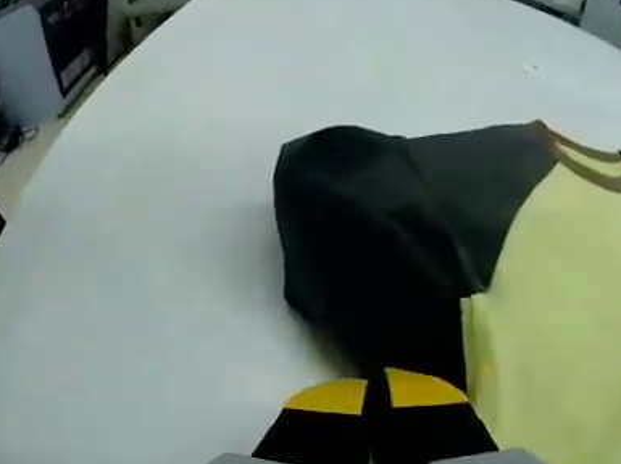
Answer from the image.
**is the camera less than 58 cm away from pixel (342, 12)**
yes

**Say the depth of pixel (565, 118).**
around 26.9 cm

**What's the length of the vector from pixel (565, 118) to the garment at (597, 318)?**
around 24.1 cm

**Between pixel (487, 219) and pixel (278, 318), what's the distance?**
around 12.1 cm

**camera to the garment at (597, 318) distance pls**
around 13.3 cm

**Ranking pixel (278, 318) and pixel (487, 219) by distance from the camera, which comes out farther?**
pixel (487, 219)

